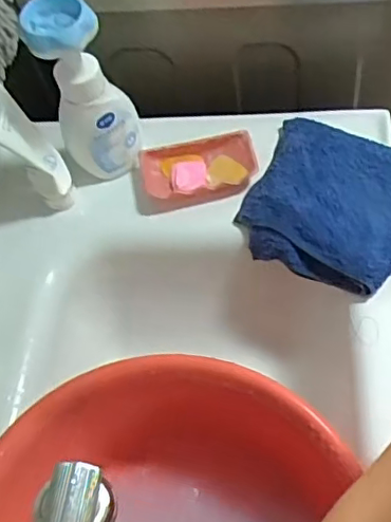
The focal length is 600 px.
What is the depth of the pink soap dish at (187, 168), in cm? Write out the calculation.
Opposite edges: (133, 185), (257, 160)
True span ≈ 14.4 cm
Apparent span = √((257 − 133)² + (185 − 160)²) = 126 px
Depth = focal length × true span ÷ apparent span = 600 × 14.4 ÷ 126 = 68.6 cm
